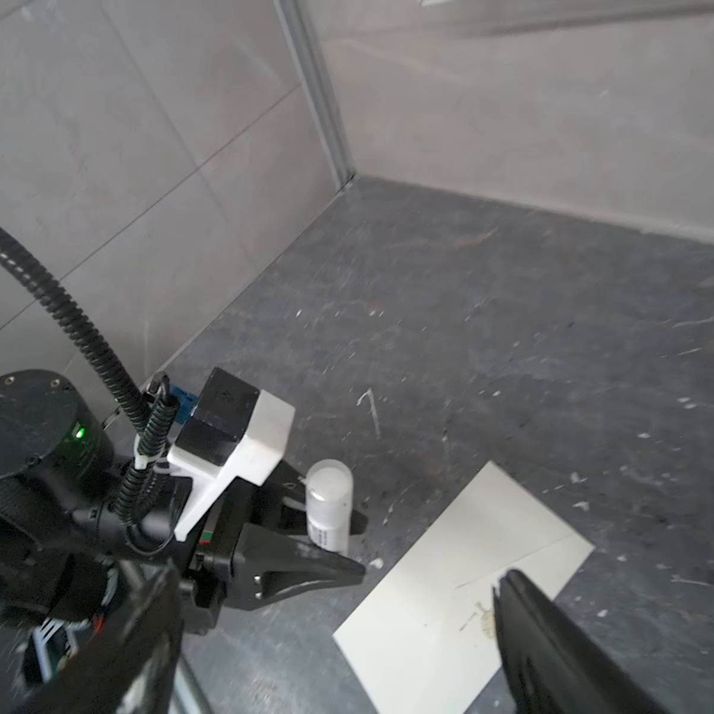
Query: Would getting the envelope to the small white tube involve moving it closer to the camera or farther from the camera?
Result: Closer
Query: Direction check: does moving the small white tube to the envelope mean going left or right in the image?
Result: Right
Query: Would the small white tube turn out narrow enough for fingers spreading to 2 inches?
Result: Yes
